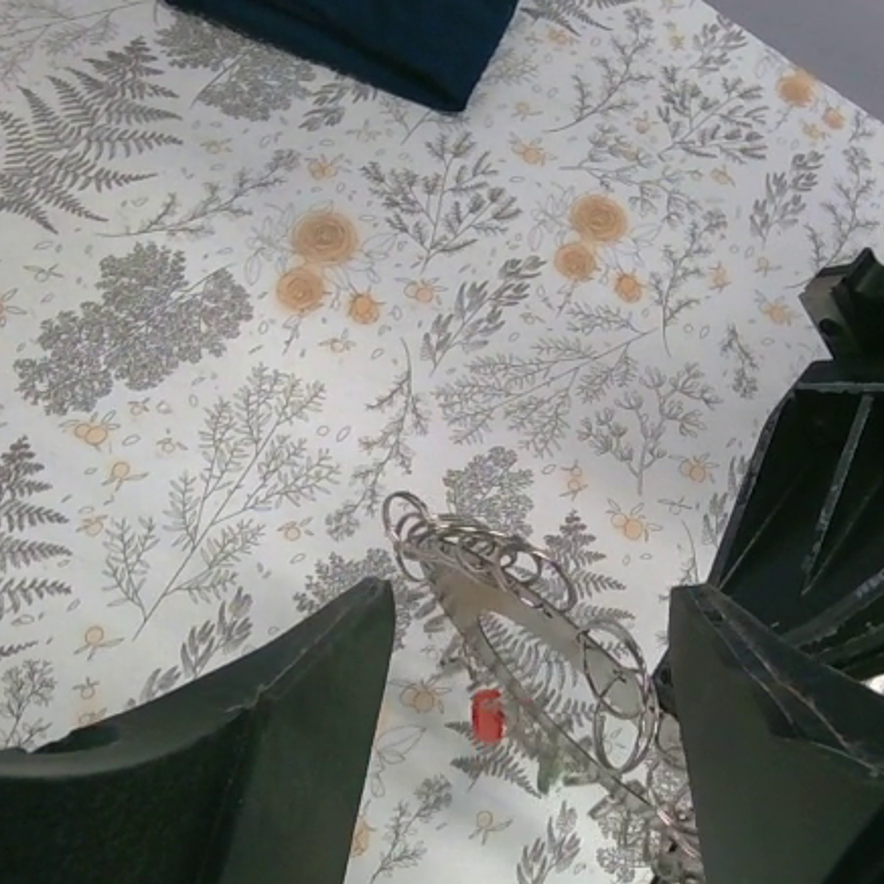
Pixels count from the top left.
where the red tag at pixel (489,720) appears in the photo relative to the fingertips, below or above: Below.
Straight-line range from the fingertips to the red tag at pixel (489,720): 27.4 cm.
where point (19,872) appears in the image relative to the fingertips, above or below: Below.
